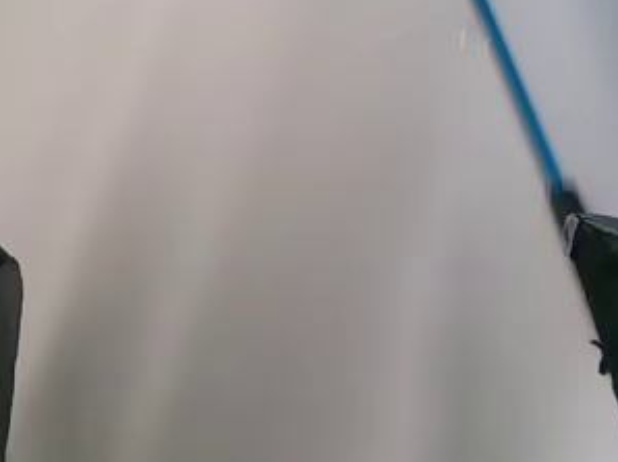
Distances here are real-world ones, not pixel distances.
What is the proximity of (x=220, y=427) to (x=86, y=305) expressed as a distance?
46 mm

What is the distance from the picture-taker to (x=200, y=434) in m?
0.180

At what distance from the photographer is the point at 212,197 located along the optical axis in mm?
202

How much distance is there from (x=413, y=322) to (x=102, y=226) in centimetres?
8.1

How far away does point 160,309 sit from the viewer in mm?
193

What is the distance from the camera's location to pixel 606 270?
96 millimetres

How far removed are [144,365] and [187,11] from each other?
0.310 ft

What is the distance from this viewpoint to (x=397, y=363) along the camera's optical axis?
0.587 ft

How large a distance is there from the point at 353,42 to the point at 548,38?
0.047 m

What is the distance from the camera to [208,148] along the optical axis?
205mm

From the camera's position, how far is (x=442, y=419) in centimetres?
17.2

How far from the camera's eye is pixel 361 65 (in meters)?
0.208

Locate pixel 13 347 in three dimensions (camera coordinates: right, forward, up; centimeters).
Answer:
(-3.5, 9.3, -1.4)

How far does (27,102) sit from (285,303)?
9.1 centimetres

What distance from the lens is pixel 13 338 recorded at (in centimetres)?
9.4

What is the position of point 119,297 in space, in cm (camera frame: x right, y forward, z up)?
(-4.7, 19.5, -1.6)

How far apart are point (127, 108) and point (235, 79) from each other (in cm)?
3.0

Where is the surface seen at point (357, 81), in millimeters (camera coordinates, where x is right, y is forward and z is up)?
(12, 207, 38)
